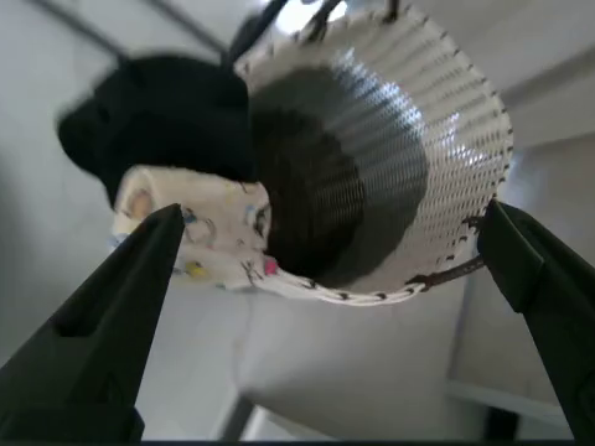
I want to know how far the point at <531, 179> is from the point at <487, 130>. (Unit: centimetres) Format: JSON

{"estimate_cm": 67.2}

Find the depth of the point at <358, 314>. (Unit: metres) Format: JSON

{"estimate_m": 0.943}

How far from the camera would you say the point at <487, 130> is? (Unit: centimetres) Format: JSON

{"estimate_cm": 61.0}

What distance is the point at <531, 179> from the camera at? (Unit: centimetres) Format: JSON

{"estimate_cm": 115.6}

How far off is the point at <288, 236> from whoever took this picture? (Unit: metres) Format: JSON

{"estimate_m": 0.808}

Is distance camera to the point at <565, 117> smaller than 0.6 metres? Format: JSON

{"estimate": false}

